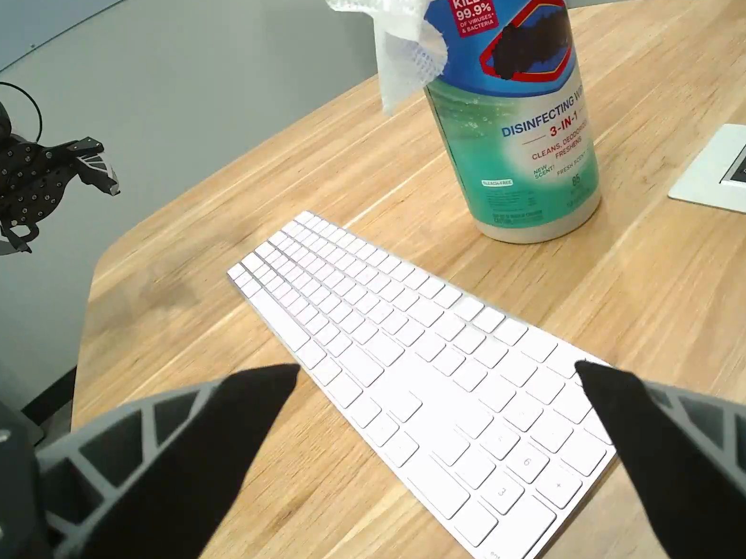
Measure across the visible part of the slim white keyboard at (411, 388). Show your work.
Physical size: about 11.2 cm
Opposite edges: (361, 435), (497, 310)
Apparent size = sqrt((497 - 361)^2 + (435 - 310)^2) = 185 px
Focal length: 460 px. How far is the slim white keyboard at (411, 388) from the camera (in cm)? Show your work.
Depth = focal length * physical size / apparent size = 460 * 11.2 / 185 = 27.8 cm
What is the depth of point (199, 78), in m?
1.811
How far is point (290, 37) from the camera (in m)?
1.982
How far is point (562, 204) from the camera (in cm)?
32.7
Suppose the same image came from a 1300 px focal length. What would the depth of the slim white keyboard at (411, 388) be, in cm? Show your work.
Depth = focal length * physical size / apparent size = 1300 * 11.2 / 185 = 78.7 cm
